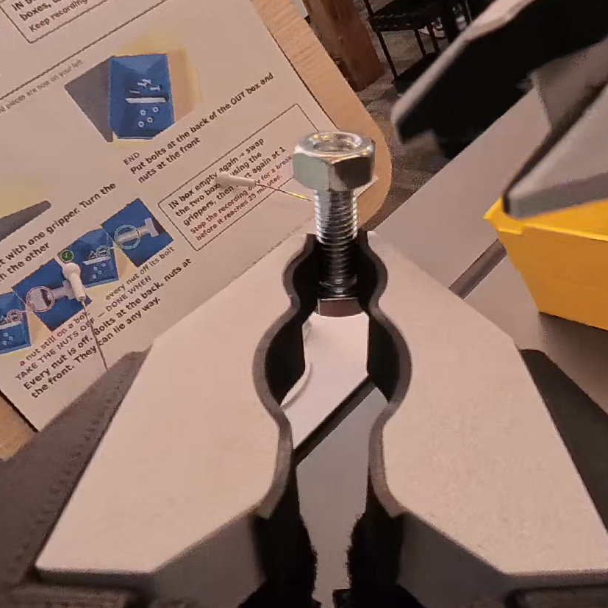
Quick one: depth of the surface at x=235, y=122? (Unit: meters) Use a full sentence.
Looking through the camera, the surface at x=235, y=122 is about 0.411 m away.
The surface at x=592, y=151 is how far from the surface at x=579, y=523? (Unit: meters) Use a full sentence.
distance from the surface at x=579, y=523 to the surface at x=592, y=151 is roughly 0.056 m
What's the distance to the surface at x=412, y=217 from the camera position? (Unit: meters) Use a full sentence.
The distance between the lens and the surface at x=412, y=217 is 0.655 m.
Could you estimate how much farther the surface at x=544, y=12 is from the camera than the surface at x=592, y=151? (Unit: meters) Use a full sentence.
Subtracting the depth of the surface at x=592, y=151 from that of the surface at x=544, y=12 gives 0.028 m.
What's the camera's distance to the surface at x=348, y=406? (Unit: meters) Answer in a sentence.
The distance between the camera and the surface at x=348, y=406 comes out to 0.488 m.
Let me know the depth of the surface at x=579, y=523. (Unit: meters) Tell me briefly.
The surface at x=579, y=523 sits 0.067 m from the camera.
